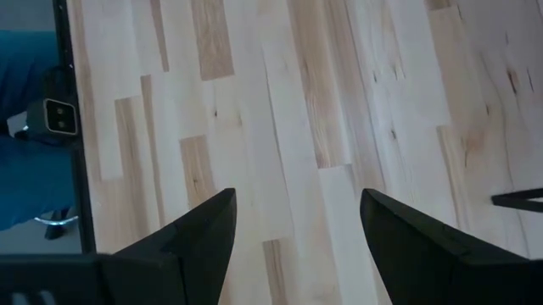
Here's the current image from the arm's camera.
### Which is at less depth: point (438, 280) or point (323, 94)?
point (438, 280)

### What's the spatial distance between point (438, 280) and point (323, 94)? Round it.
32 centimeters

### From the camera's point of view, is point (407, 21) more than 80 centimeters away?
no

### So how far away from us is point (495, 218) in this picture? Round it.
33 centimeters

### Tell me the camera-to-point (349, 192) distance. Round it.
35 centimeters

